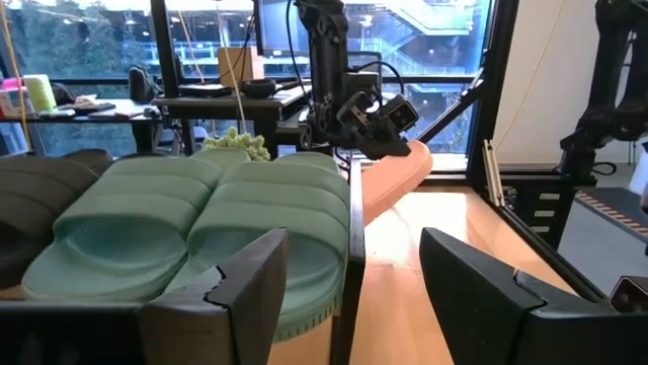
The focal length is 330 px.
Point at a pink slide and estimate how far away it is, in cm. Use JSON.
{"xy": [395, 175], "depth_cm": 45.2}
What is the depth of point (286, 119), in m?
1.128
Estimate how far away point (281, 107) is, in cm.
106.3
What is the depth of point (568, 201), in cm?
78.0
